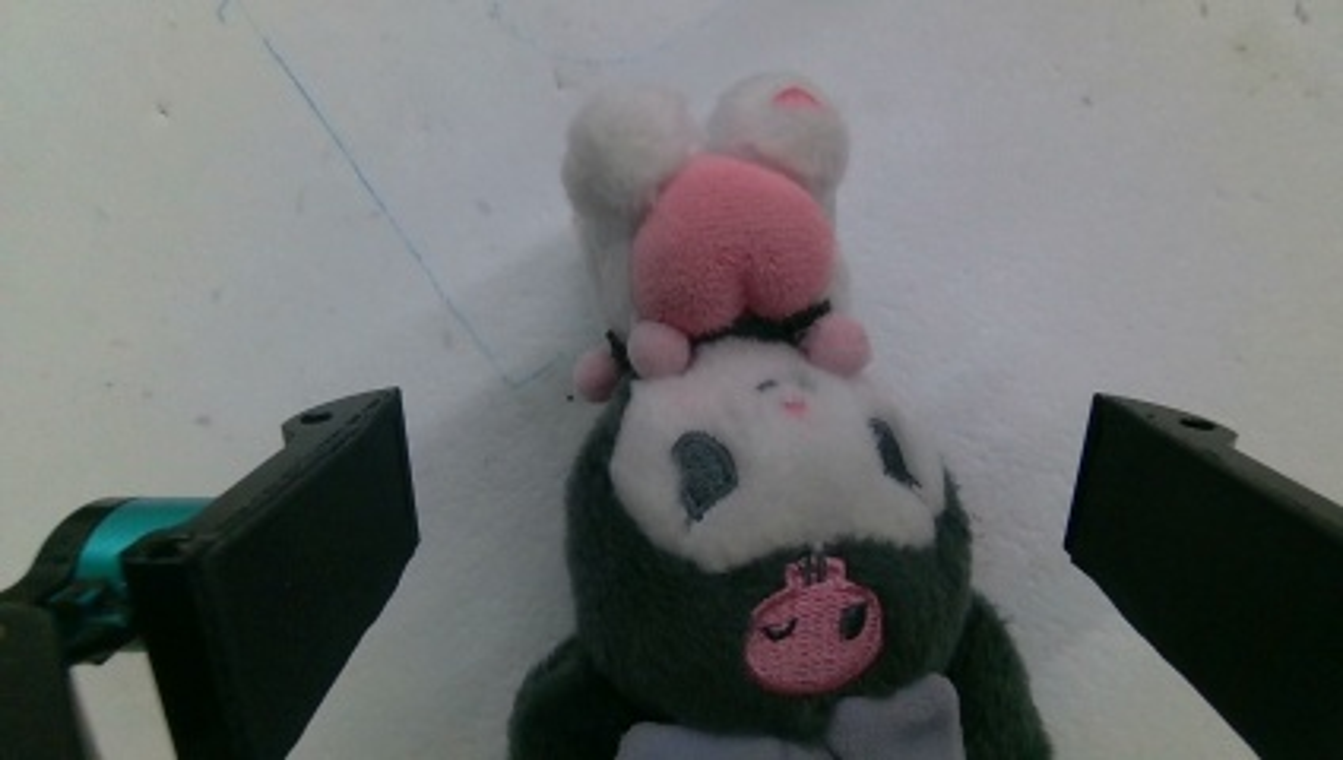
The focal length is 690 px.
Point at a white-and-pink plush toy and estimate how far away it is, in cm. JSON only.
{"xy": [701, 201], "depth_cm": 9.6}
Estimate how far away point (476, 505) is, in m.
0.15
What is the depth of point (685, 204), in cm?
9.7
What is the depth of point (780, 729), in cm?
8.9
